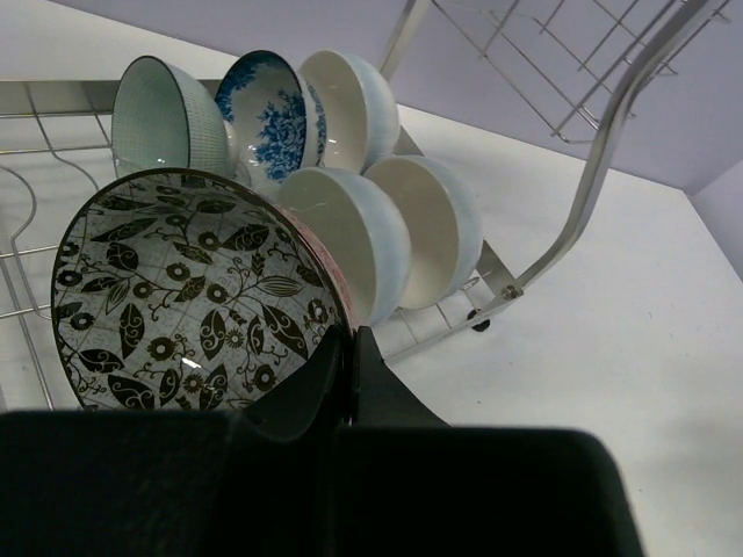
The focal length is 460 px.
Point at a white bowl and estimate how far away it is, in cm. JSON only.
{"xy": [360, 105], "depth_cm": 34.8}
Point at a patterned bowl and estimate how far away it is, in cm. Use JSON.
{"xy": [274, 113], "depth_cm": 39.5}
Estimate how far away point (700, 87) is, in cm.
66.8
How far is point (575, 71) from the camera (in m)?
0.62
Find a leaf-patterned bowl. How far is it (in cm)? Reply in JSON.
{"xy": [194, 296], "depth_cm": 18.3}
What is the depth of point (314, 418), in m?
0.08
